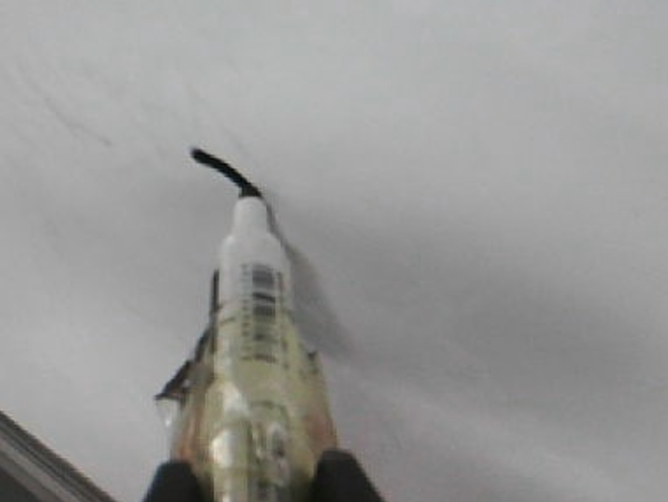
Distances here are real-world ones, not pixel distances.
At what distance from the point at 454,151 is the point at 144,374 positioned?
104mm

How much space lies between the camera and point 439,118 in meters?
0.145

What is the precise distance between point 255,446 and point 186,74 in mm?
82

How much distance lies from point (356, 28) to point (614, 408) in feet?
0.255

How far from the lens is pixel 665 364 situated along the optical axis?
0.144 meters

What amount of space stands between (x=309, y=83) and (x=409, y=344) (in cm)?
5.3

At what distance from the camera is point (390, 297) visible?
6.49 inches

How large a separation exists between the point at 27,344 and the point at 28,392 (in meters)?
0.018

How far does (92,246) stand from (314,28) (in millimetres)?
83

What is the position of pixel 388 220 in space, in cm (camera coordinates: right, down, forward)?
(1.0, -0.6, 15.8)

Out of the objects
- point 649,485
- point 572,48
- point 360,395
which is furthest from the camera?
point 360,395

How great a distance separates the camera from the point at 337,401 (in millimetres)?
182

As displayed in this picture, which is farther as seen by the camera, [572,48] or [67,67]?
[67,67]

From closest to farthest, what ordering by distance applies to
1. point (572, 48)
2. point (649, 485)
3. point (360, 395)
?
point (572, 48) < point (649, 485) < point (360, 395)

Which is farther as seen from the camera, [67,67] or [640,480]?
[67,67]

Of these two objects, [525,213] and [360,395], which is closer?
[525,213]

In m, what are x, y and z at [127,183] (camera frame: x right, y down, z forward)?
(-0.045, -0.015, 0.186)

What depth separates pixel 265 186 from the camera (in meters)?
0.169

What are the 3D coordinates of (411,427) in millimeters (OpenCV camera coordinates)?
(16, 36, 175)

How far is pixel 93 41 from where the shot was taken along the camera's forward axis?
175mm

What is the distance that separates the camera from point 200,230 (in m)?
0.182

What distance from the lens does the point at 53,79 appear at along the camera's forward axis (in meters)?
0.185

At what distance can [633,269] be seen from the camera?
14.0cm
